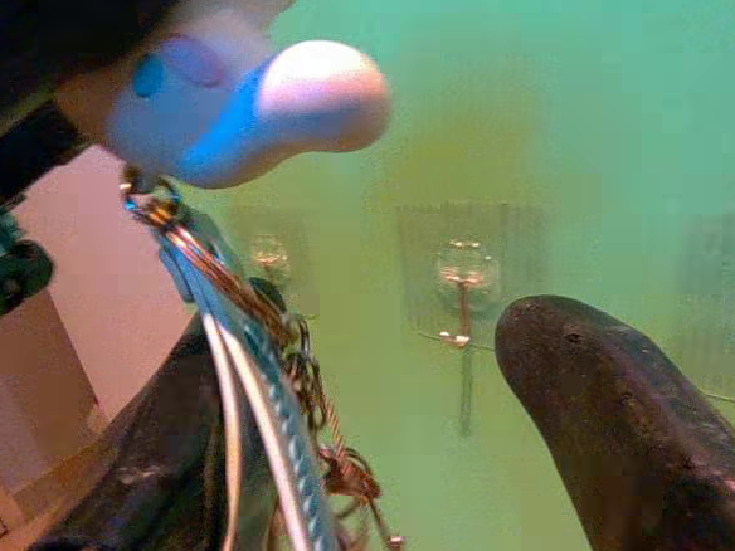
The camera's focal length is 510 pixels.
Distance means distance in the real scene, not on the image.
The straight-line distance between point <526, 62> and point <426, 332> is 0.108 m.
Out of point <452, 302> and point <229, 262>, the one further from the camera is point <452, 302>.
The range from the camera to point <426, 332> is 0.210 m.
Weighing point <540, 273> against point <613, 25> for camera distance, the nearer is point <613, 25>.
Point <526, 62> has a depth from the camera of 0.148 m.
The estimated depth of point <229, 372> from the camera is 0.068 m.
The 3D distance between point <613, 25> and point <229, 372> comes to 0.131 m.
